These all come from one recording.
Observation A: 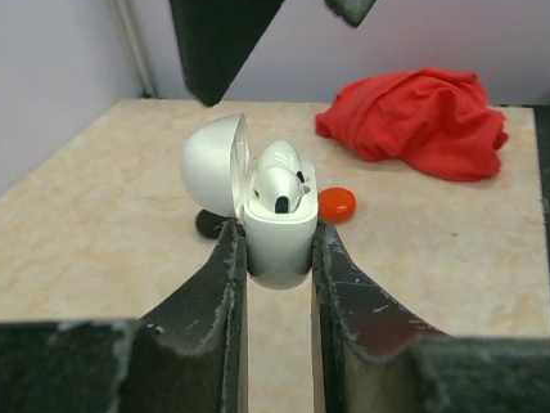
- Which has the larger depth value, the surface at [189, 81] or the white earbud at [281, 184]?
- the surface at [189, 81]
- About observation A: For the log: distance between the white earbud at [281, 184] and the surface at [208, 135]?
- 24 mm
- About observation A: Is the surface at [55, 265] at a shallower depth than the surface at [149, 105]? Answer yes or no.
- yes
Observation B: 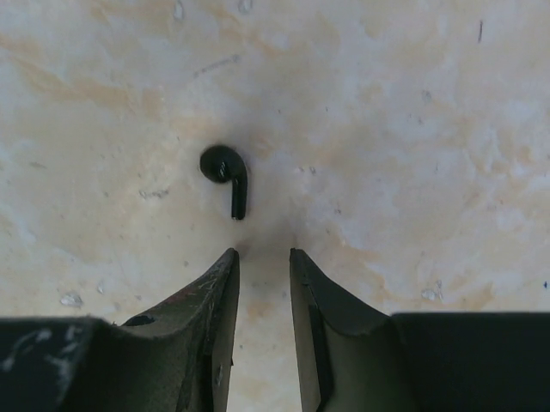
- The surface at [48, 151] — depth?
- 129 mm
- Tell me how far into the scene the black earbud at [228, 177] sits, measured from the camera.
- 136 mm
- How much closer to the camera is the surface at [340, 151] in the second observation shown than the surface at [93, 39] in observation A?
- 713 mm
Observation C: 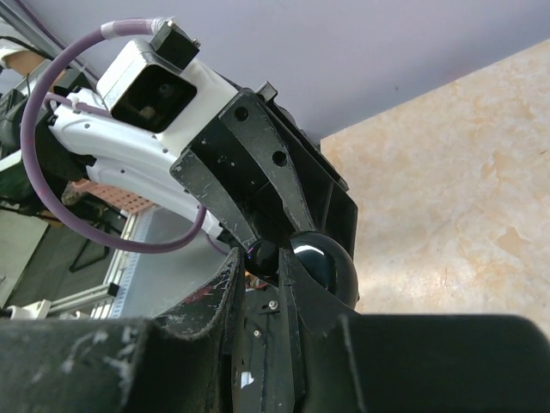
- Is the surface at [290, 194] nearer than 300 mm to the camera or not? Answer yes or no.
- yes
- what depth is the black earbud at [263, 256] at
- 141 mm
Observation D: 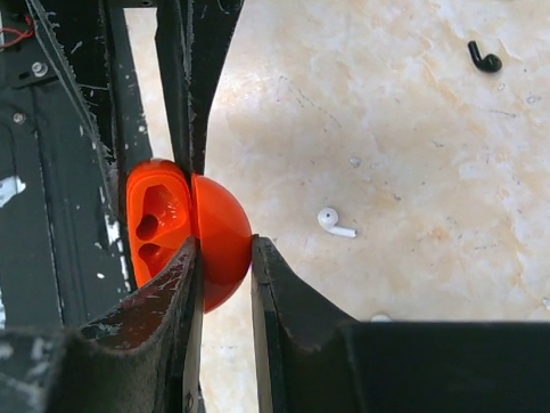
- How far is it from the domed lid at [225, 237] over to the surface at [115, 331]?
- 64 mm
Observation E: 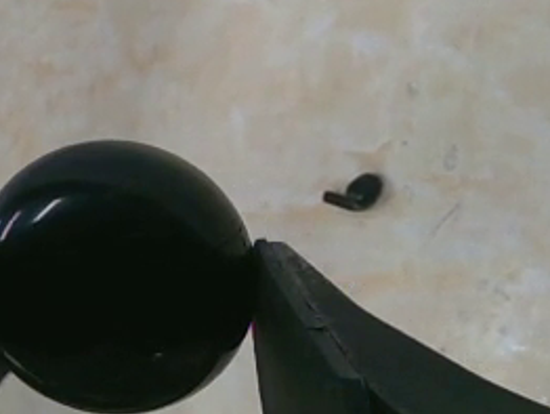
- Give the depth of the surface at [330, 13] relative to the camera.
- 417 mm
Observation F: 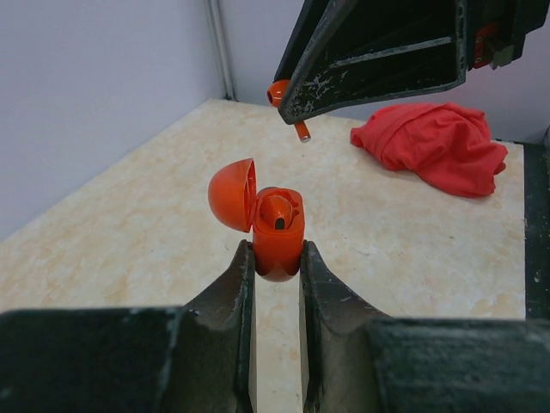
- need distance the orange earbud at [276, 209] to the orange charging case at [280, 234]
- 10 mm
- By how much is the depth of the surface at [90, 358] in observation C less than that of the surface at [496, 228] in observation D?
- 316 mm
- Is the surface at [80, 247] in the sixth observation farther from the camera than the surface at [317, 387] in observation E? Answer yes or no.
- yes
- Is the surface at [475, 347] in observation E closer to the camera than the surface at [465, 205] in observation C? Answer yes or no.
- yes
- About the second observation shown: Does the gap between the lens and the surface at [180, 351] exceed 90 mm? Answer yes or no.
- no
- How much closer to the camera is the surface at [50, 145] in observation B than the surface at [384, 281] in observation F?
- 277 mm
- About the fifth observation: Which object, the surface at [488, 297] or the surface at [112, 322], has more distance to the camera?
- the surface at [488, 297]
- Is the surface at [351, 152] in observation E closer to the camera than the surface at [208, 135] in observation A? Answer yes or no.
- no
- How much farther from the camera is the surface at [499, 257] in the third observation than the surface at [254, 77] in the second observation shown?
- 265 mm
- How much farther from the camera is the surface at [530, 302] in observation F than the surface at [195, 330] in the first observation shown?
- 299 mm
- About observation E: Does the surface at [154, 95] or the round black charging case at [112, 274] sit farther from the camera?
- the surface at [154, 95]
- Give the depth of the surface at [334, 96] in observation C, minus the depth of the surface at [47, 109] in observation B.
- 558 mm
